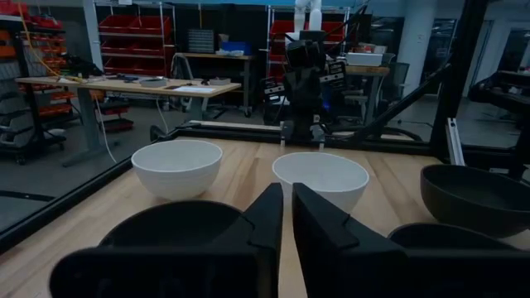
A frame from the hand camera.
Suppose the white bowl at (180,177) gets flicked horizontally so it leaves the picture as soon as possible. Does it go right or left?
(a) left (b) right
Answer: a
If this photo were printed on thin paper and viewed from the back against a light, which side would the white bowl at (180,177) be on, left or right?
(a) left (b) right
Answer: b
